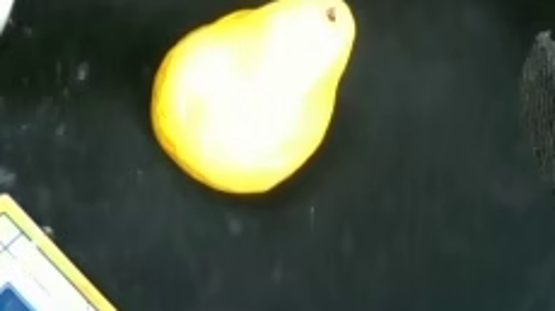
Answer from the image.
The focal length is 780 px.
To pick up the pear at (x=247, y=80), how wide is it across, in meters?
I'd put it at 0.065 meters.
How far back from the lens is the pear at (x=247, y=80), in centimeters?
Depth: 27.7 centimeters.
